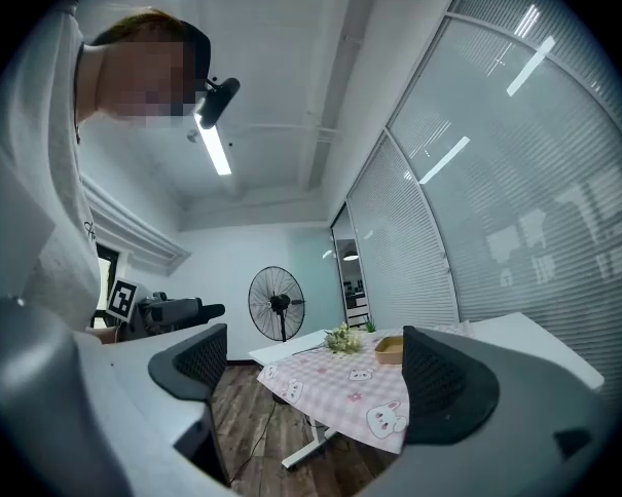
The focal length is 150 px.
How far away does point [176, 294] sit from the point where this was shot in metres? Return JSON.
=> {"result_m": 2.20}
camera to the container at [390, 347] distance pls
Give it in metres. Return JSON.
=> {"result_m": 0.54}
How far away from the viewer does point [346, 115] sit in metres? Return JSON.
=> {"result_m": 1.74}
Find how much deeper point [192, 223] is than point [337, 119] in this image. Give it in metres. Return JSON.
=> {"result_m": 0.65}
